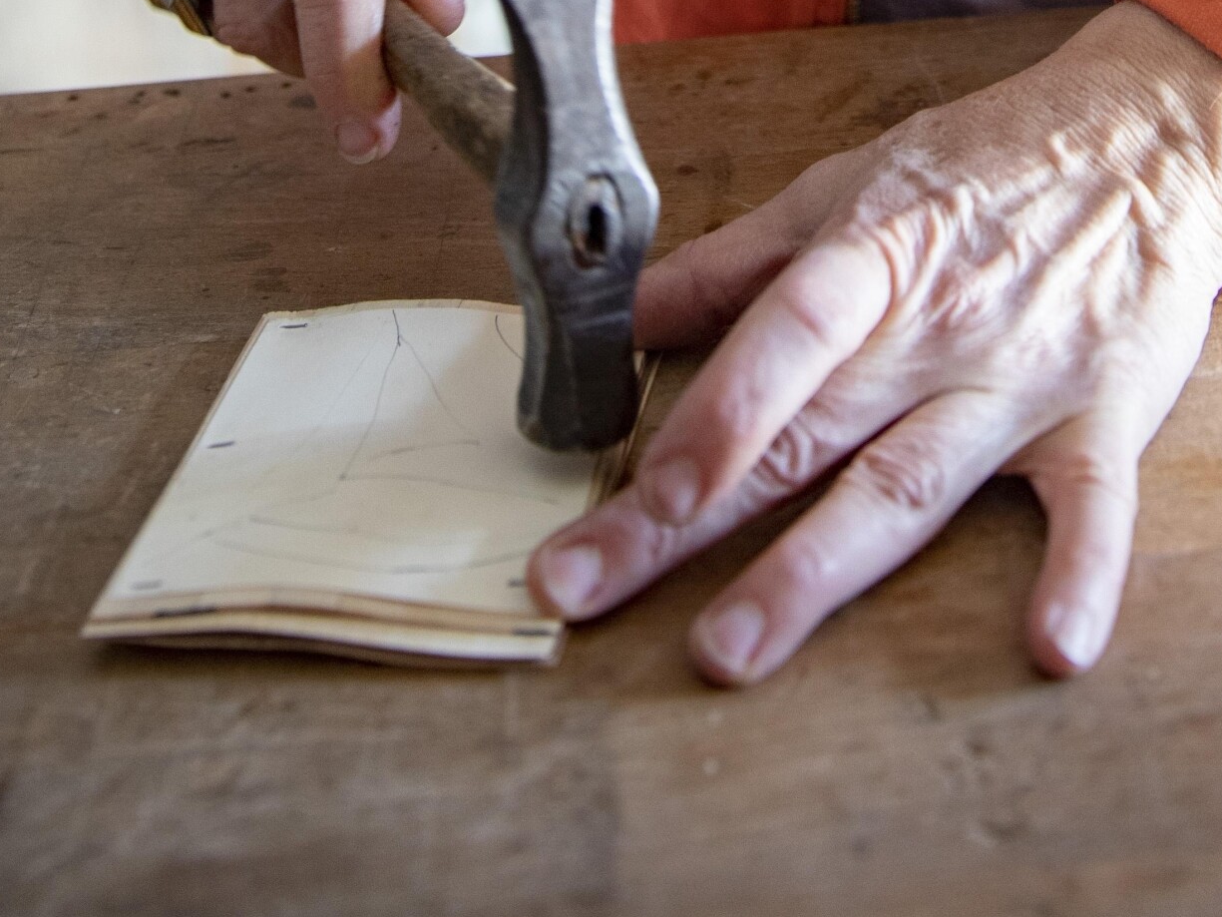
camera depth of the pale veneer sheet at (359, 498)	525 mm
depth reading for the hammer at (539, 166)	507 mm
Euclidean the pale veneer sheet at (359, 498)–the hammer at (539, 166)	82 mm
